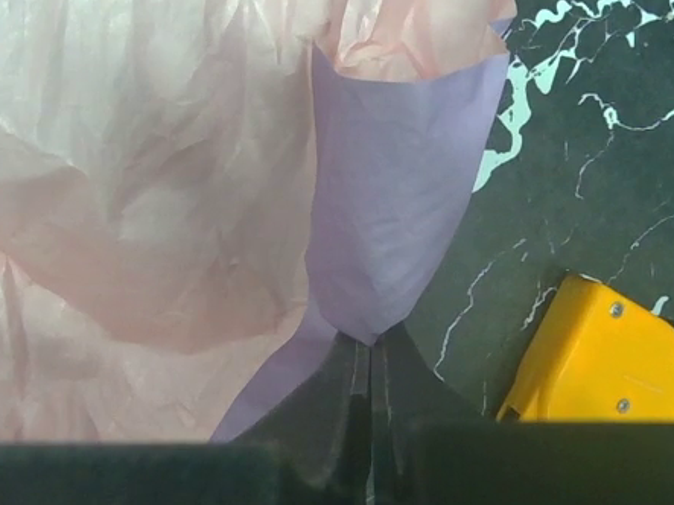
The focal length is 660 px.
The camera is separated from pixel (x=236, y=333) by 167 millimetres.
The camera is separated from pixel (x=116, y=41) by 147 millimetres.
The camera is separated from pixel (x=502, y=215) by 201 millimetres.
